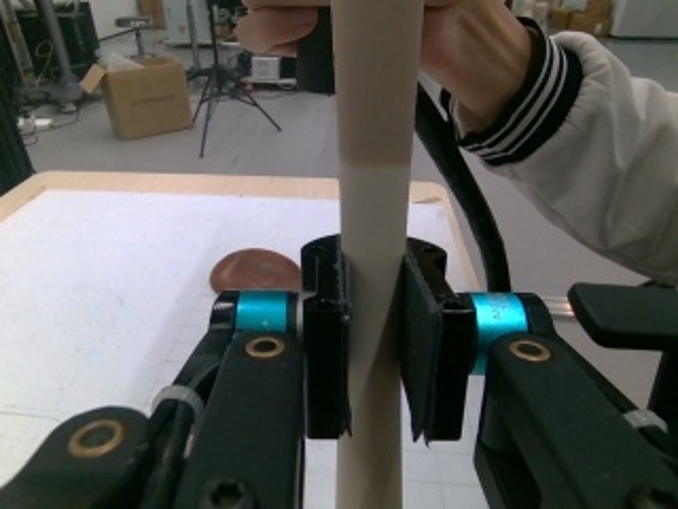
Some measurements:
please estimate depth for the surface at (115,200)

The surface at (115,200) is at a depth of 2 ft.

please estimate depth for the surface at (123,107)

The surface at (123,107) is at a depth of 8 ft.

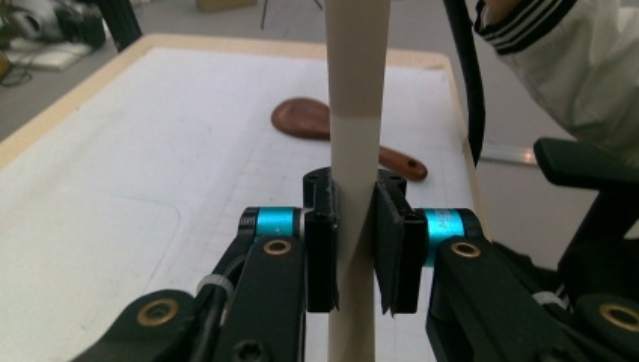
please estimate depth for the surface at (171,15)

The surface at (171,15) is at a depth of 8 ft.

